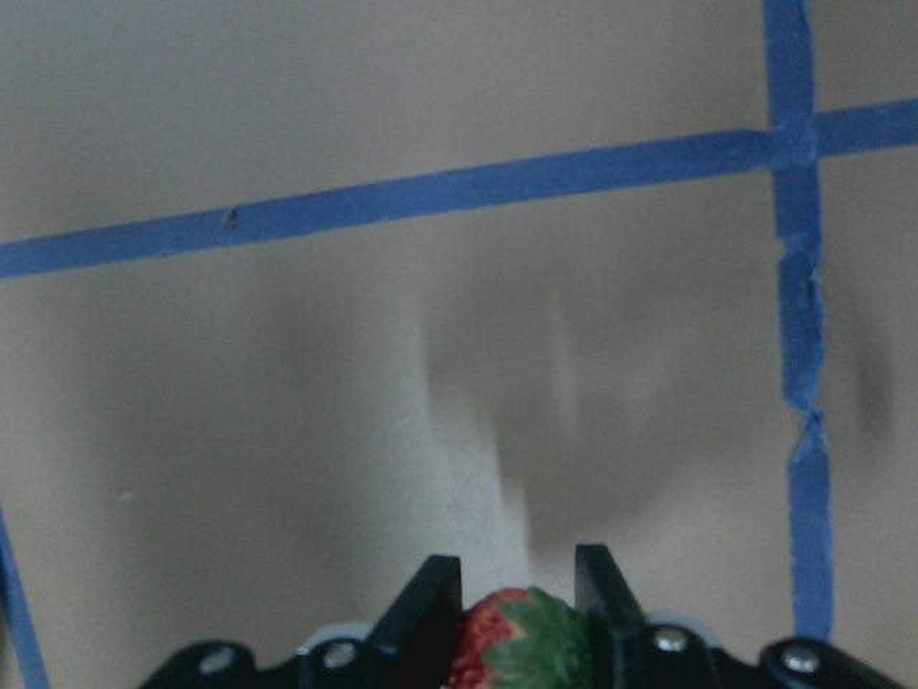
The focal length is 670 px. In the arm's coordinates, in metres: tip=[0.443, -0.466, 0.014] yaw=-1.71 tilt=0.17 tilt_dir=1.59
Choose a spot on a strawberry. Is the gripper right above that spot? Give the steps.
Strawberry: at (518, 642)
Spot straight below the gripper: (511, 586)
Error right in the picture ≈ 0.005 m
Error up in the picture ≈ 0.008 m (measured in the arm's xy plane; from this camera angle, the point appears below the landing spot)
Picture right, in the arm's axes = (cos(yaw), sin(yaw)) = (cos(-1.71), sin(-1.71)) = (-0.139, -0.990)
Picture up, in the arm's axes = (-sin(yaw), cos(yaw)) = (0.990, -0.139)
Move = error right × picture right + error up × picture up = 0.005 × (-0.139, -0.990) + 0.008 × (0.990, -0.139) = (0.007, -0.006) m
Target = tip + move = (0.443, -0.466) + (0.007, -0.006) = (0.450, -0.472) m
Length of the move = √(0.007² + (-0.006)²) = 0.009 m
Lined up (within 0.02 m)? 0.009 < 0.02, so yes
